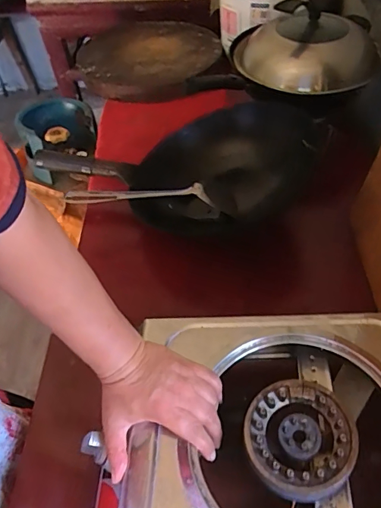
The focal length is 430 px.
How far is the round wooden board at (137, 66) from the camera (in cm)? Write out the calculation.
Edges: (76, 54), (222, 54)
Actual size ≈ 39.6 cm
Apparent size = 222 − 76 = 146 px
Distance = focal length × actual size ÷ apparent size = 430 × 39.6 ÷ 146 = 116.6 cm
